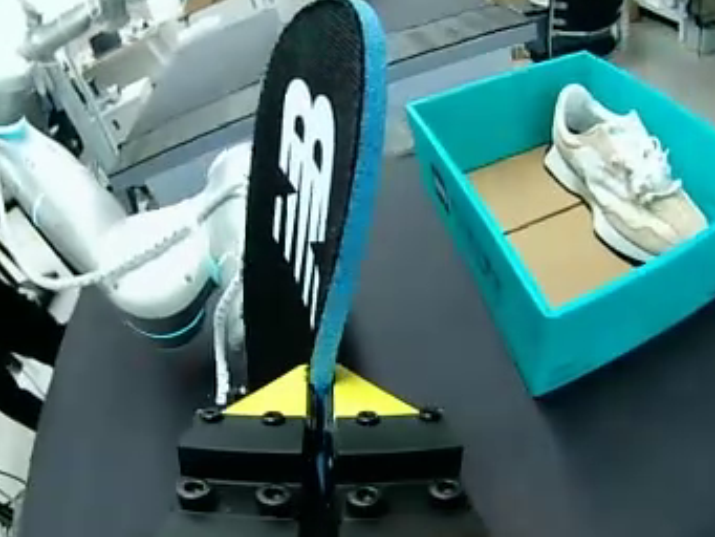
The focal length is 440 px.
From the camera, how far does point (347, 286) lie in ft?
0.34

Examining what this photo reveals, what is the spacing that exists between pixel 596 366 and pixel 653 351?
6.8cm

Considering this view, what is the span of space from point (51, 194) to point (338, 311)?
1.578 ft

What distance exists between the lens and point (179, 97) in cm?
138.6

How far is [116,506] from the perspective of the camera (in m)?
0.41

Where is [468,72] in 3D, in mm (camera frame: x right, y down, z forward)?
(313, -525, 1091)

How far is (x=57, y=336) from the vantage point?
3.900 feet

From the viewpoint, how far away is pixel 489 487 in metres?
0.35

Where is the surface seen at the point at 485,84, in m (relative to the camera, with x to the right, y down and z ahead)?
(0.178, -0.243, 0.543)

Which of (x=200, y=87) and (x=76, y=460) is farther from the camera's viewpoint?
(x=200, y=87)

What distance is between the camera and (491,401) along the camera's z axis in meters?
0.40

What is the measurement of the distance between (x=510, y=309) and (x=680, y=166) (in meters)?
0.30

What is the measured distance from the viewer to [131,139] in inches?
49.13

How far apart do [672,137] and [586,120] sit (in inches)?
4.74

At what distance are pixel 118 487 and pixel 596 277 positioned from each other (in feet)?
1.98

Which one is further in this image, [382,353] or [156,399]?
[156,399]

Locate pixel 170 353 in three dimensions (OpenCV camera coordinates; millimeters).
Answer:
(-253, 123, 562)

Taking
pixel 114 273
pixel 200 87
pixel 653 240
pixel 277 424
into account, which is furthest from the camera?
pixel 200 87

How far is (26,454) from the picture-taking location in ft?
4.55

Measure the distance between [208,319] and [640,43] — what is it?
313.1 cm

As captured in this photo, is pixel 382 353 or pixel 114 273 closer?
pixel 114 273

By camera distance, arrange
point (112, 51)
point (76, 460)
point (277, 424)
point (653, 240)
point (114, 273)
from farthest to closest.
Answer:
1. point (112, 51)
2. point (76, 460)
3. point (653, 240)
4. point (114, 273)
5. point (277, 424)

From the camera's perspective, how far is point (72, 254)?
0.42m
